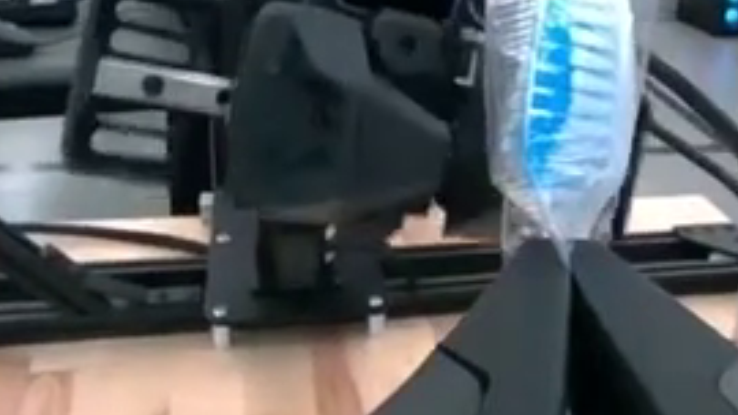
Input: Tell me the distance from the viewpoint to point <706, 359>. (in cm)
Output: 7.1
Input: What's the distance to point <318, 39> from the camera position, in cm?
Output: 24.7
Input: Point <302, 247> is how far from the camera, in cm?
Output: 64.1
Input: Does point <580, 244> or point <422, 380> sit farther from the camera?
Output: point <580, 244>
